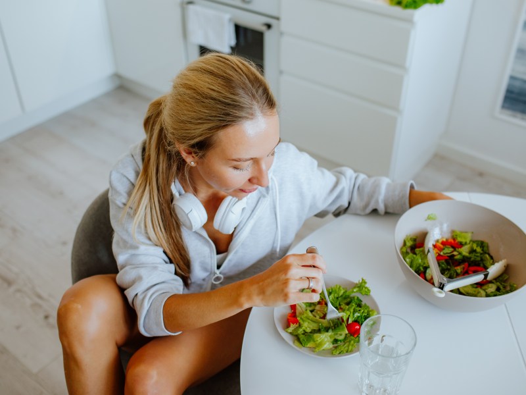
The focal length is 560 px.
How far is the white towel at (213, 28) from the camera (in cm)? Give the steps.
Opposite edges: (186, 28), (234, 28)
Actual span ≈ 23.0 cm
Apparent span = 234 - 186 = 48 px
Distance = focal length × actual span / apparent span = 560 × 23.0 / 48 = 268.3 cm
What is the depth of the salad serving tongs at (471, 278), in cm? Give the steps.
Opposite edges: (433, 283), (506, 259)
Actual span ≈ 14.4 cm
Apparent span = √((506 - 433)² + (283 - 259)²) = 77 px
Distance = focal length × actual span / apparent span = 560 × 14.4 / 77 = 104.7 cm
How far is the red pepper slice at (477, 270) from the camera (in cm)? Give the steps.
Opposite edges: (467, 270), (484, 268)
Actual span ≈ 3.3 cm
Apparent span = √((484 - 467)² + (270 - 268)²) = 17 px
Distance = focal length × actual span / apparent span = 560 × 3.3 / 17 = 108.7 cm
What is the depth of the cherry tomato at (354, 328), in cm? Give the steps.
Opposite edges: (354, 321), (354, 337)
Actual span ≈ 2.8 cm
Apparent span = 337 - 321 = 16 px
Distance = focal length × actual span / apparent span = 560 × 2.8 / 16 = 98.0 cm
